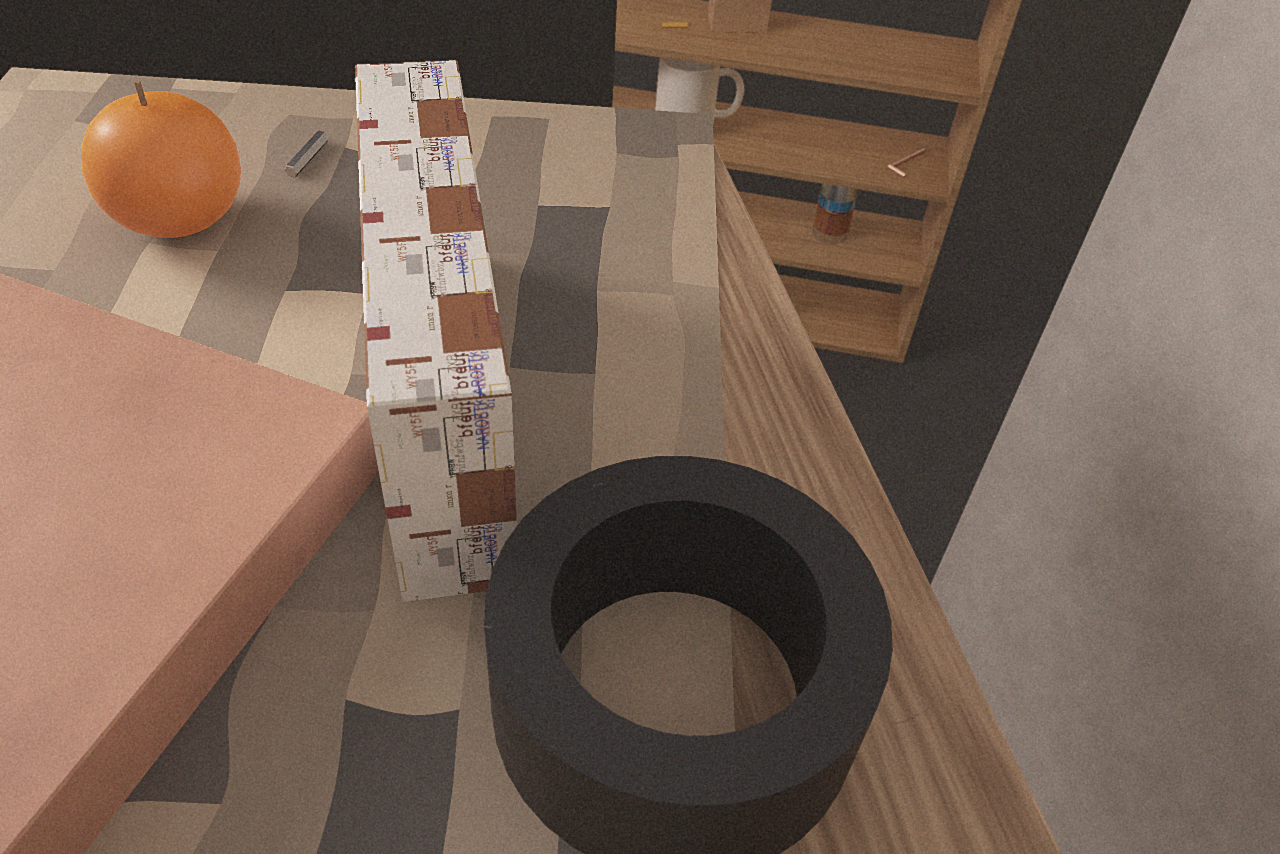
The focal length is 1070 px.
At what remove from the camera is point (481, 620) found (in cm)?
34.4

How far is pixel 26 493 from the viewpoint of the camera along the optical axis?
0.330 m

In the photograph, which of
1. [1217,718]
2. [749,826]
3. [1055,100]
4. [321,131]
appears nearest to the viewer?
[749,826]

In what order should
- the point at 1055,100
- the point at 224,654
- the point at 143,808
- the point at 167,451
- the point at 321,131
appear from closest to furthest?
1. the point at 143,808
2. the point at 224,654
3. the point at 167,451
4. the point at 321,131
5. the point at 1055,100

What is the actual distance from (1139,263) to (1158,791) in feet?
1.092

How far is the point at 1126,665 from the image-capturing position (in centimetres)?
69.6

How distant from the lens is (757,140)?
150.3 centimetres

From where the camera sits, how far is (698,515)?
1.067 ft

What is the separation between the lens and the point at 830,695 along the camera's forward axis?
0.279 metres

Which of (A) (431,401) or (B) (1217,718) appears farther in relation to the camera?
(B) (1217,718)

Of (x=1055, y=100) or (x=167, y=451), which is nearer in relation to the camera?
(x=167, y=451)

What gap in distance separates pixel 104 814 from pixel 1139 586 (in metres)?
0.597

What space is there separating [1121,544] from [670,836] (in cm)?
51.2

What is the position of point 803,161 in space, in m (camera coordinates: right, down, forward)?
(0.225, -0.365, 1.473)

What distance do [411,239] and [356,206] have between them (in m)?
0.178

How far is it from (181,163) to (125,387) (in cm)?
11.5

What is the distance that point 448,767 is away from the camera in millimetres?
310

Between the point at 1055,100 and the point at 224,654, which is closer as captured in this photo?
the point at 224,654

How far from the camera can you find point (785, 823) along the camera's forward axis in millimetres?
280

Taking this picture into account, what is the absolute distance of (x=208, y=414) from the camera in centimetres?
35.6

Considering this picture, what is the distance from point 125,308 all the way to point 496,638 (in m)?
0.250

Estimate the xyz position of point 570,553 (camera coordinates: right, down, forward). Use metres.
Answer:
(-0.020, 0.036, 0.306)

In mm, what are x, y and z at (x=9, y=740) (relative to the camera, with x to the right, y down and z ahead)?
(-162, 81, 275)
